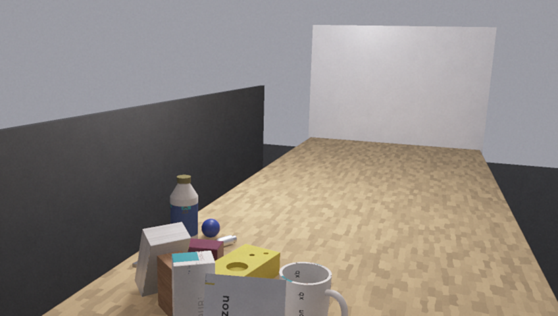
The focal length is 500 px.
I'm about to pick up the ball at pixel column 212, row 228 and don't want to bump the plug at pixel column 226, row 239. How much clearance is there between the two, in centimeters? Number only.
3.4
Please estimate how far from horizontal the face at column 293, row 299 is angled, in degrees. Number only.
88
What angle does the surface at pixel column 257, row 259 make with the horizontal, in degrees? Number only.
1
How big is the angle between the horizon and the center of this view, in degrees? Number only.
12
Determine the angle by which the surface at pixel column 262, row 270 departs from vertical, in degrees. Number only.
0
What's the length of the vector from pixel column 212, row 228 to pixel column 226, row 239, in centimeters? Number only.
5.6
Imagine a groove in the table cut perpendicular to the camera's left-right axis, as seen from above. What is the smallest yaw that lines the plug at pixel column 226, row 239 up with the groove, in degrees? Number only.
47
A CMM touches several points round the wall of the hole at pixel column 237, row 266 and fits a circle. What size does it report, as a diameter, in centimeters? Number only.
3.9
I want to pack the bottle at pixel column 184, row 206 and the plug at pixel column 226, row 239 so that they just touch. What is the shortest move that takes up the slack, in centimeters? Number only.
5.5
